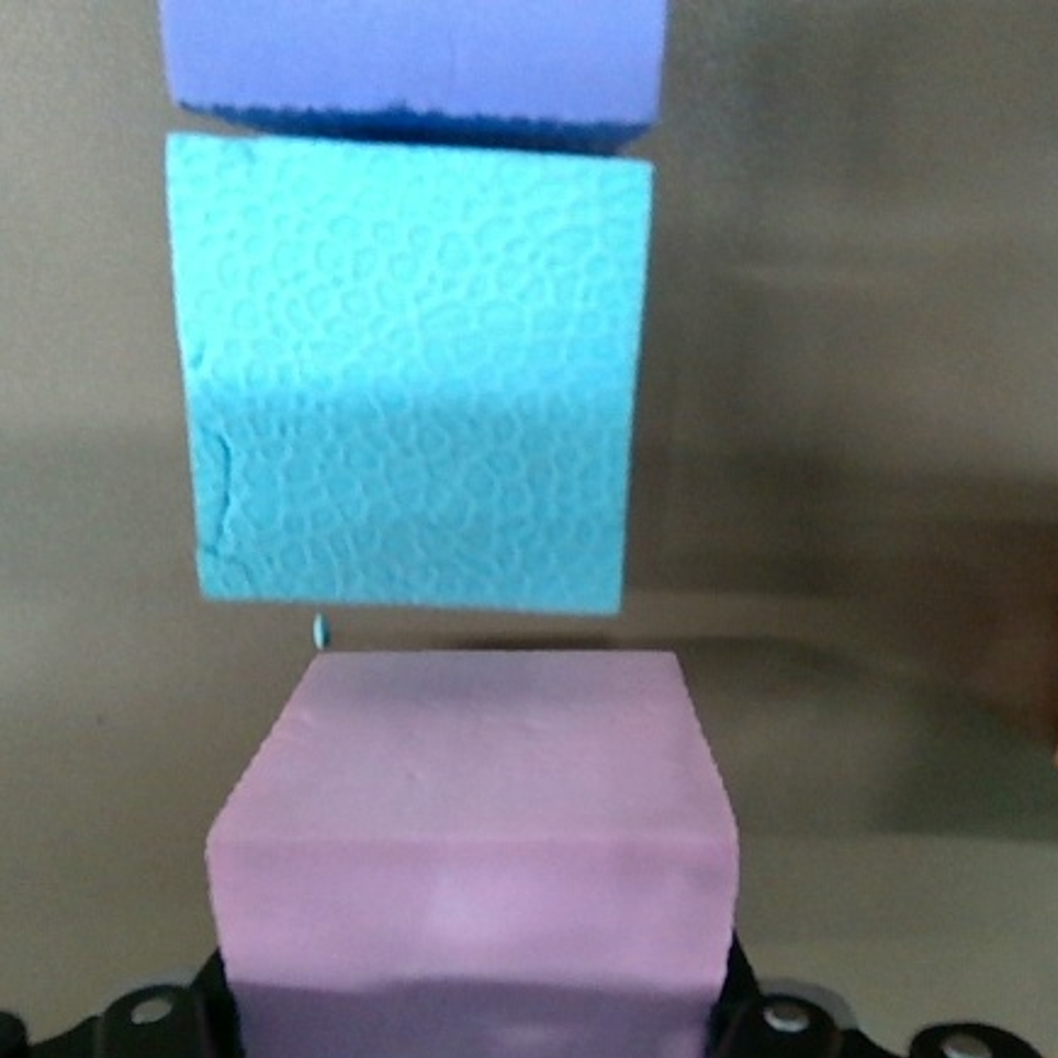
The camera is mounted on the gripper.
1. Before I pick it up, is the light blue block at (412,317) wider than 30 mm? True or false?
true
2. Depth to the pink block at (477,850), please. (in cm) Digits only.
11
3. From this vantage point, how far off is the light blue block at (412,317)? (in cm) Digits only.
12
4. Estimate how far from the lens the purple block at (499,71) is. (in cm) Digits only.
11
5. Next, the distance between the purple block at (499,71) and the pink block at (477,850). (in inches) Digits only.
4
